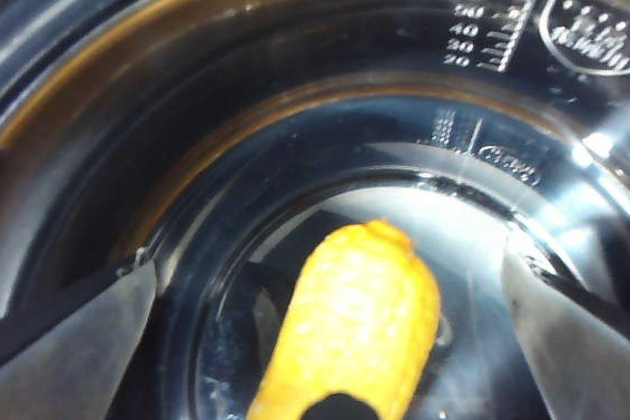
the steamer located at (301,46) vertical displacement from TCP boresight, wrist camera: 5.3 centimetres up
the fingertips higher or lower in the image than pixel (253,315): higher
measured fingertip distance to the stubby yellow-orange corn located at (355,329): 2.7 centimetres
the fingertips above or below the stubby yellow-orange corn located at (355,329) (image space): above
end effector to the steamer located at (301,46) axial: 3.0 centimetres
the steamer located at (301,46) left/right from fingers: 0.9 centimetres left
